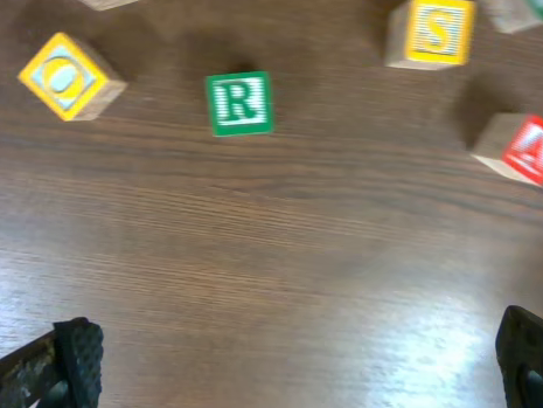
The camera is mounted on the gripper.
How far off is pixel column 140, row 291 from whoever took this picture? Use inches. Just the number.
9.6
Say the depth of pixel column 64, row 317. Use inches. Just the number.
9.7
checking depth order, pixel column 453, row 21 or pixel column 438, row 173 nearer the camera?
pixel column 453, row 21
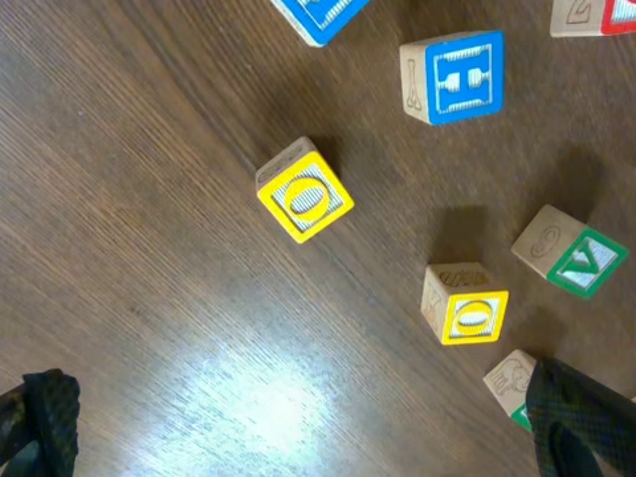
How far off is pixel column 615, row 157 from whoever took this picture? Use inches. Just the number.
8.9
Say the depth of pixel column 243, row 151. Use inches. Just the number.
7.8
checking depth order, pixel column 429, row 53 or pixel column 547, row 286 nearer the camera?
pixel column 429, row 53
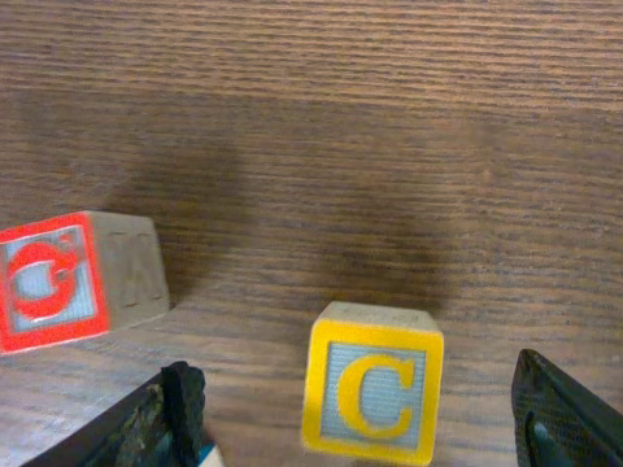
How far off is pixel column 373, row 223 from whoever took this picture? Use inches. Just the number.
5.1
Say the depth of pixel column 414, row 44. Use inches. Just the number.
5.1
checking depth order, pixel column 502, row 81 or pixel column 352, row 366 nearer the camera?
pixel column 352, row 366
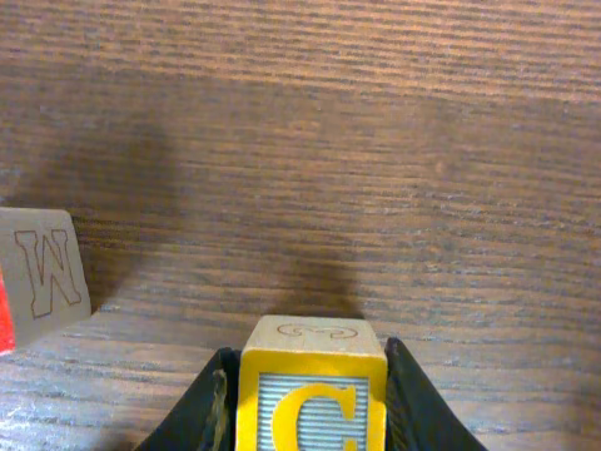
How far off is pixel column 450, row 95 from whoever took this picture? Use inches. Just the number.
4.5
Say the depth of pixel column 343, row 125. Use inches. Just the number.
4.5
